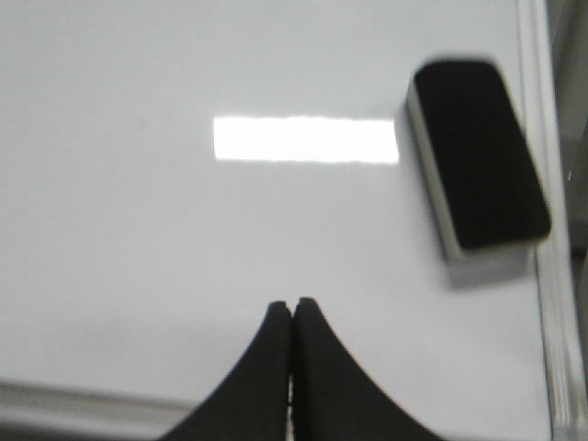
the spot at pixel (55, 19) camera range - 314 mm
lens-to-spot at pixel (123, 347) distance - 239 mm
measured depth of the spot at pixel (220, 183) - 274 mm
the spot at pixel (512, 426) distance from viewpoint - 228 mm
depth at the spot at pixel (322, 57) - 306 mm
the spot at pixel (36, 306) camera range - 246 mm
